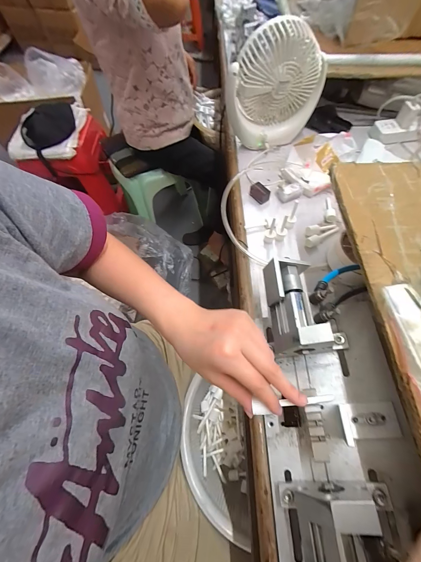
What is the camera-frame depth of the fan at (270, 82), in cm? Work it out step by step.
Edges: (275, 17), (275, 147)
Real size across the view ≈ 26.9 cm
Apparent size = 147 - 17 = 130 px
Focal length ≈ 250 px
Distance from the camera = focal length · real size / apparent size = 250 · 26.9 / 130 = 51.7 cm
